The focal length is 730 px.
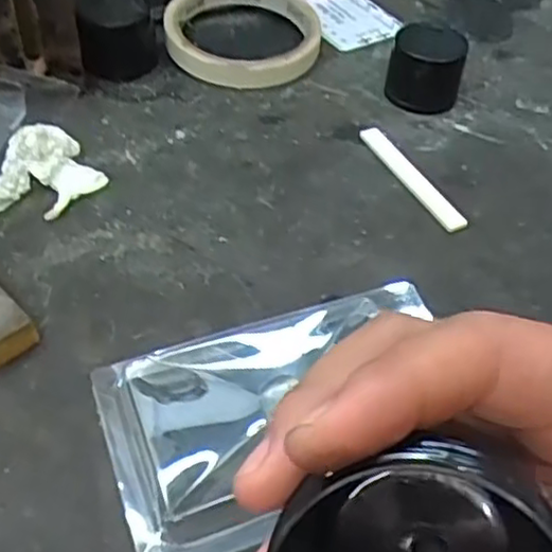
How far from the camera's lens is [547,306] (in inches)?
12.22

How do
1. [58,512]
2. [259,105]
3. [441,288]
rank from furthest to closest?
[259,105] → [441,288] → [58,512]

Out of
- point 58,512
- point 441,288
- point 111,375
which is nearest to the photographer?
point 58,512

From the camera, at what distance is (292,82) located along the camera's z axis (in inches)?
16.48

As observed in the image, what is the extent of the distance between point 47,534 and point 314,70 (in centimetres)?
29.7

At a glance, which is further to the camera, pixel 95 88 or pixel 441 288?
pixel 95 88

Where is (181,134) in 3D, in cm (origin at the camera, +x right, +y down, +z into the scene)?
(-4.9, -7.4, 38.6)

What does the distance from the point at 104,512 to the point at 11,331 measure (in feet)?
0.26

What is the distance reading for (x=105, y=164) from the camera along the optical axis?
1.195 feet

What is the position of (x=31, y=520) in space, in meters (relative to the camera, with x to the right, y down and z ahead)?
(-0.080, 0.080, 0.240)

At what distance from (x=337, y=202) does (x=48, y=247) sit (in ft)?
0.44

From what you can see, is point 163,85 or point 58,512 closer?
point 58,512

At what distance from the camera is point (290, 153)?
37.8cm

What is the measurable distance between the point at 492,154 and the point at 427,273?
0.327ft

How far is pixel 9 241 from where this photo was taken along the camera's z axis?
0.33 metres

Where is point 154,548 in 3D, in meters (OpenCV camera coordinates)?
(-0.039, 0.087, 0.231)

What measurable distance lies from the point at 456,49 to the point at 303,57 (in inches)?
3.39

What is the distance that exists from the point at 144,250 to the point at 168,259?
0.01 metres

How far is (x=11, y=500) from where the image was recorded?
0.805ft

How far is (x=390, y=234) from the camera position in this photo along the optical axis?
33.7cm

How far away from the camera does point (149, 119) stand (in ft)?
1.29

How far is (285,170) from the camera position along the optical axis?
36.8 cm

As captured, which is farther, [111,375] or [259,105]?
[259,105]
